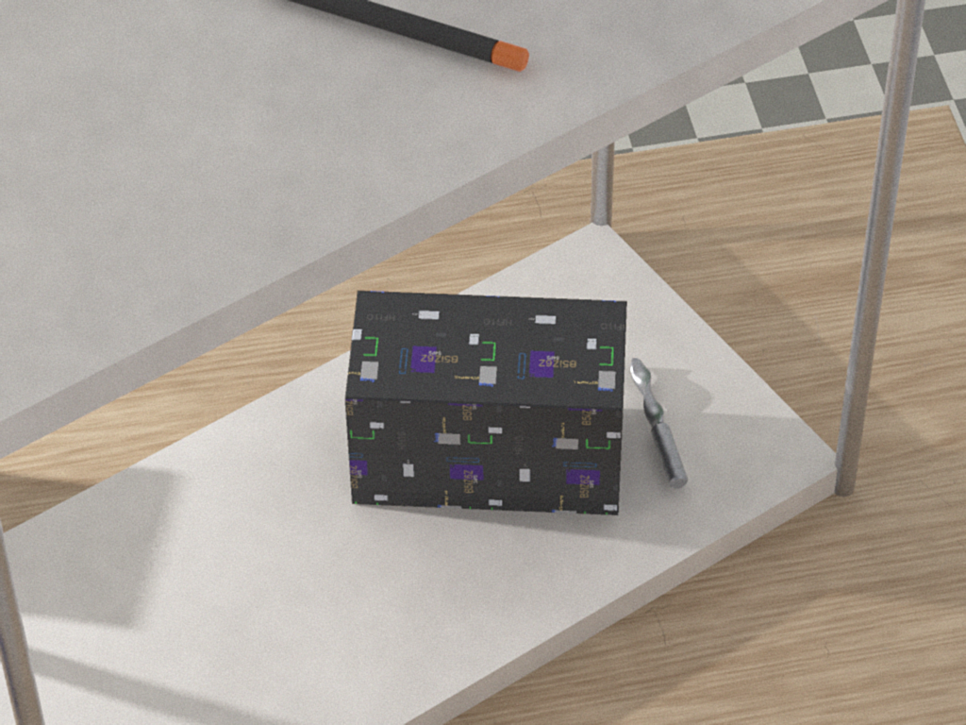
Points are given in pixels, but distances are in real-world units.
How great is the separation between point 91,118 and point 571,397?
300 mm

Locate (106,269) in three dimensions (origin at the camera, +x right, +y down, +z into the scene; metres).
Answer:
(-0.129, -0.032, 1.001)

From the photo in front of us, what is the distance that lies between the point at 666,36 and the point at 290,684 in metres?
0.354

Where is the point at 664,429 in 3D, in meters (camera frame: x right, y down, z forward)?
(0.083, 0.031, 1.340)

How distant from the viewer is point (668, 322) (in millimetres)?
1394

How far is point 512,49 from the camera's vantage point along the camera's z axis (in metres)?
1.057

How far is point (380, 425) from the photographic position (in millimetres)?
1280

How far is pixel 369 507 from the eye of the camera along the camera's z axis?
4.344 feet

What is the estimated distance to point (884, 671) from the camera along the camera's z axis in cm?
128.6

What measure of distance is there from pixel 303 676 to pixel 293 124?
31.1 cm

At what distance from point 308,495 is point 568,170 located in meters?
0.253

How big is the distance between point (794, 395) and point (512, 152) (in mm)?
388

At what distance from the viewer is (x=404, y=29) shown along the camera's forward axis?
1068mm

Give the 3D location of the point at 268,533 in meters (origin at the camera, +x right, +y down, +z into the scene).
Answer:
(-0.096, 0.077, 1.315)

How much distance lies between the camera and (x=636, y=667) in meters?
1.288

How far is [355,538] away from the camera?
4.308ft

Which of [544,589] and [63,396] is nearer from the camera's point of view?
[63,396]

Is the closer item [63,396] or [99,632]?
[63,396]

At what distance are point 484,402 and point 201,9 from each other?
10.07 inches

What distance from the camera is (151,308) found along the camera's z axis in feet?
3.246

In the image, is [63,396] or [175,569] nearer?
[63,396]
